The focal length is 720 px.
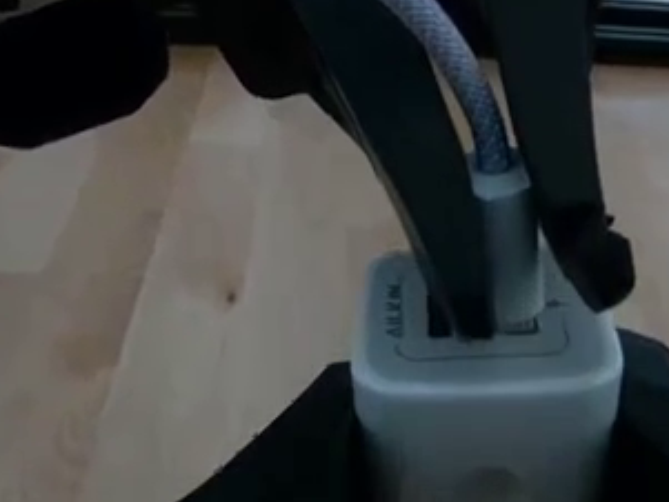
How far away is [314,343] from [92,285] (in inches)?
3.30

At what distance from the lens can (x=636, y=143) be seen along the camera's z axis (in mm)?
338

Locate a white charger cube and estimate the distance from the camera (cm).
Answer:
(485, 425), 7.9 cm

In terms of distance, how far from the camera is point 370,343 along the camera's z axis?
0.279ft

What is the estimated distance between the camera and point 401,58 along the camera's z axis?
0.080 m

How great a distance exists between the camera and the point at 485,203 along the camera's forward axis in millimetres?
81

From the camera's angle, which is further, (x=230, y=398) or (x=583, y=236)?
(x=230, y=398)

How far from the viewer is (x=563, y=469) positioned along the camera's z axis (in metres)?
0.080

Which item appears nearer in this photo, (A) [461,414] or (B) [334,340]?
(A) [461,414]

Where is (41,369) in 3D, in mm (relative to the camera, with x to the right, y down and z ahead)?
(-94, 39, 240)

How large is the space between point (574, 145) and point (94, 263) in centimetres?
22.8

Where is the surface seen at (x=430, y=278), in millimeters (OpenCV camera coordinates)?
(12, 3, 86)

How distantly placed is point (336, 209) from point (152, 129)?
0.322 feet

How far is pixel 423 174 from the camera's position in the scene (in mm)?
82

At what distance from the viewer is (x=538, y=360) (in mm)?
80

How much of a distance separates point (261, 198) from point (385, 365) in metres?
0.227

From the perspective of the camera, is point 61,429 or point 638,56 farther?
point 638,56

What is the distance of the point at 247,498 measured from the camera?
0.064 metres
